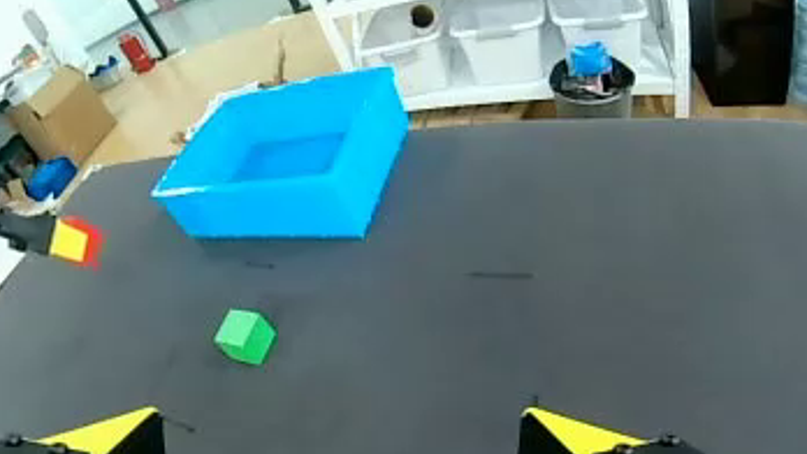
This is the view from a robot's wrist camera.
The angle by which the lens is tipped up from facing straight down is 48 degrees.
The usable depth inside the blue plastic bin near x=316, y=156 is 6.9 centimeters.
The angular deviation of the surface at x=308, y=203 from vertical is 2 degrees.
